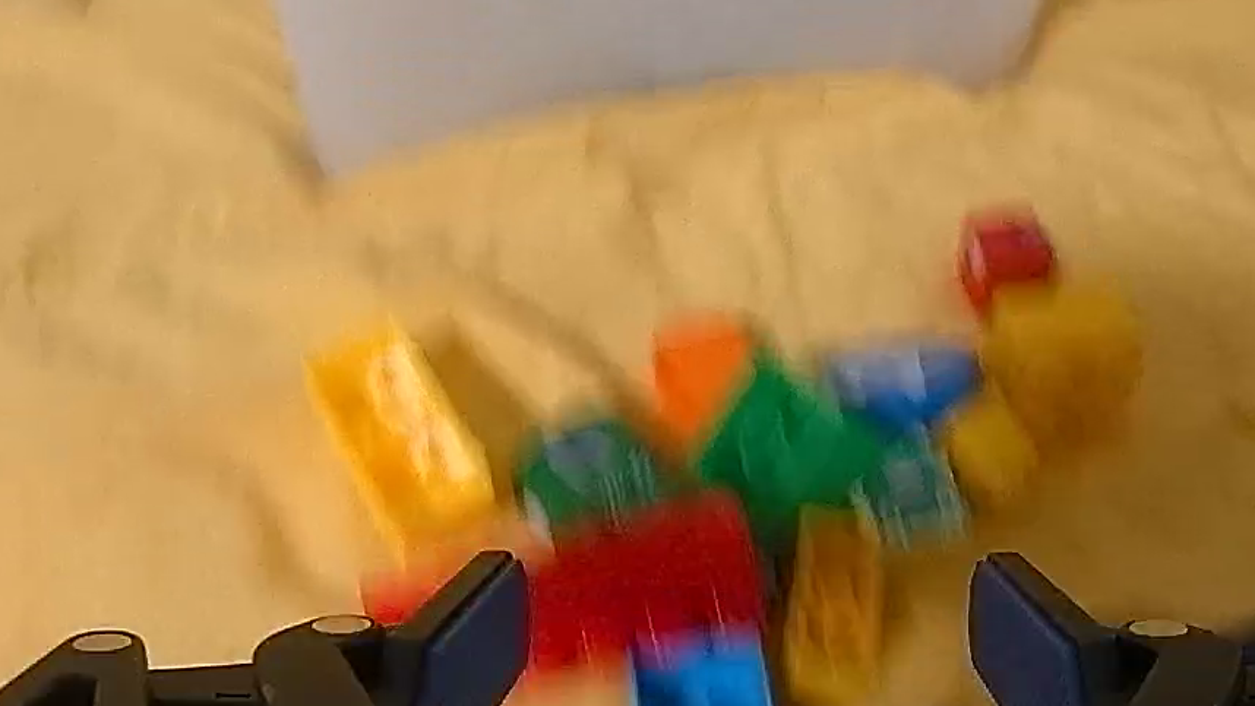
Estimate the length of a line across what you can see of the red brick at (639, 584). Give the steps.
True size ≈ 2.3 cm
Edge pixels: (626, 518), (652, 645)
Size in pixels = √((652 - 626)² + (645 - 518)²) = 130 px
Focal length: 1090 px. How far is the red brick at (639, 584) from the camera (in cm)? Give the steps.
Depth = focal length · true size / size in pixels = 1090 · 2.3 / 130 = 19.3 cm
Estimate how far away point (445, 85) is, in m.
0.288
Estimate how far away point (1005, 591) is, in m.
0.123
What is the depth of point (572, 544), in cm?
18.7
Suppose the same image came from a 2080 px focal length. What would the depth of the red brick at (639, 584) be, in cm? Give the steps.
Depth = focal length · true size / size in pixels = 2080 · 2.3 / 130 = 36.8 cm
